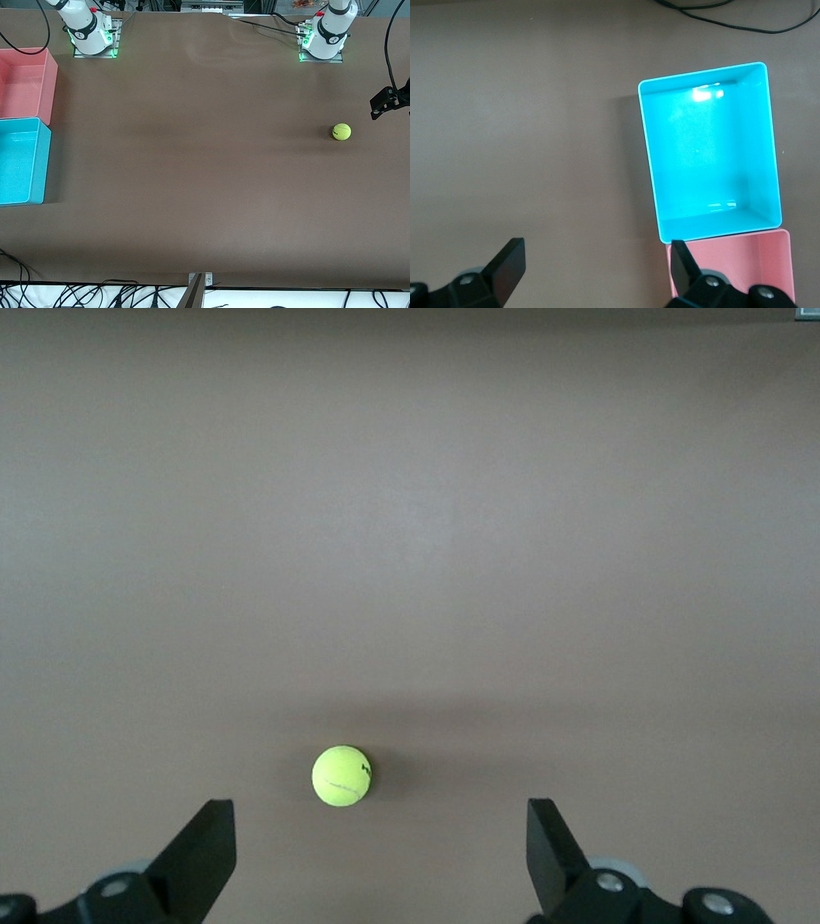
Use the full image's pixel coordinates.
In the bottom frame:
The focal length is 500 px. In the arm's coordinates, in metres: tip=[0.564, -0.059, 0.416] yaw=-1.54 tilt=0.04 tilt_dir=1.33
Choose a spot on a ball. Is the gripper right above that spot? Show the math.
Ball: at (342, 776)
Spot straight below the gripper: (418, 646)
Offset right in the picture ≈ -0.081 m
Offset up in the picture ≈ -0.129 m
Picture right, in the arm's axes = (cos(yaw), sin(yaw)) = (cos(-1.54), sin(-1.54)) = (0.031, -1.000)
Picture up, in the arm's axes = (-sin(yaw), cos(yaw)) = (1.000, 0.031)
Move = offset right * picture right + offset up * picture up = -0.081 * (0.031, -1.000) + (-0.129) * (1.000, 0.031) = (-0.132, 0.077) m
Goal = tip + move = (0.564, -0.059) + (-0.132, 0.077) = (0.432, 0.018) m
Length of the move = sqrt((-0.132)^2 + 0.077^2) = 0.153 m
Lined up (within 0.02 m)? 0.153 >= 0.02, so no
